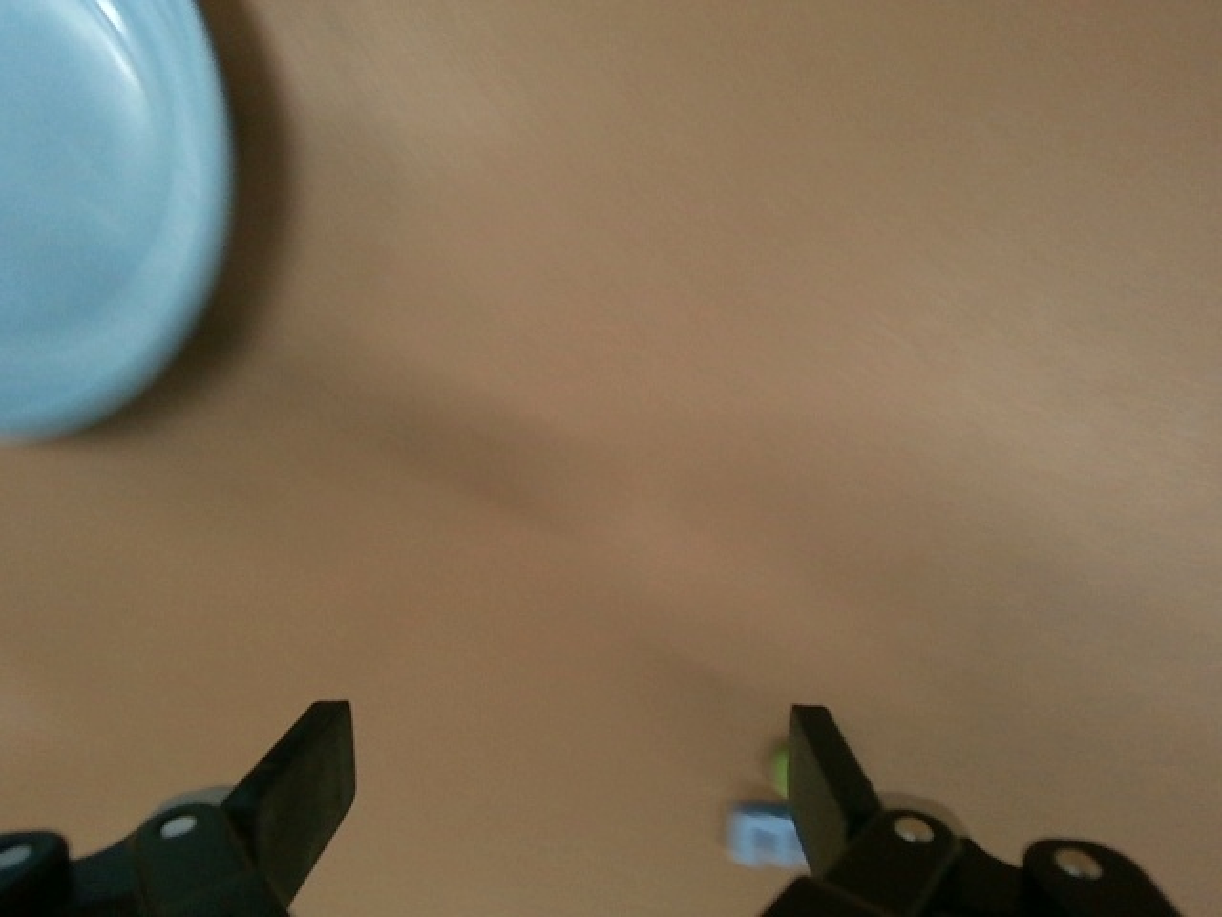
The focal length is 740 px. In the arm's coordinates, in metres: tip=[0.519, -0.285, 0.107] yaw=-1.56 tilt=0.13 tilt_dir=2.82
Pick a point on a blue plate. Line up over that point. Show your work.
Blue plate: at (117, 167)
Spot straight below the gripper: (601, 571)
Offset right in the picture ~ -0.157 m
Offset up in the picture ~ 0.145 m
Picture right, in the arm's axes = (cos(yaw), sin(yaw)) = (cos(-1.56), sin(-1.56)) = (0.011, -1.000)
Picture up, in the arm's axes = (-sin(yaw), cos(yaw)) = (1.000, 0.011)
Move = offset right * picture right + offset up * picture up = -0.157 * (0.011, -1.000) + 0.145 * (1.000, 0.011) = (0.143, 0.159) m
Goal = tip + move = (0.519, -0.285) + (0.143, 0.159) = (0.662, -0.126) m
Length of the move = sqrt(0.143**2 + 0.159**2) = 0.214 m
Lined up to begin with (within 0.02 m)? 0.214 >= 0.02, so no
